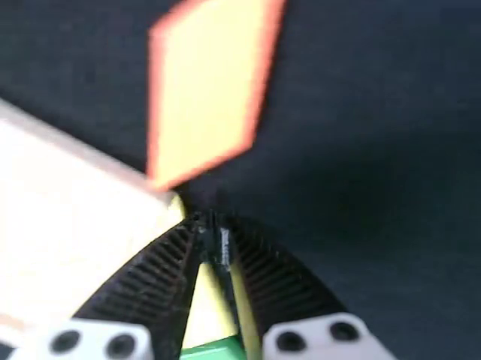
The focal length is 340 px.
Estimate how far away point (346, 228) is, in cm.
12.5
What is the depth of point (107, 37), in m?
0.096
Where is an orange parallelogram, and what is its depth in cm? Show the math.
Location: (207, 90)
Edges: (148, 94), (263, 96)
Size in the image = √((263 - 148)² + (96 - 94)²) = 115 px
Actual size ≈ 3.5 cm
Depth = focal length · actual size / size in the image = 340 · 3.5 / 115 = 10.3 cm
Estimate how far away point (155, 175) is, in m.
0.117
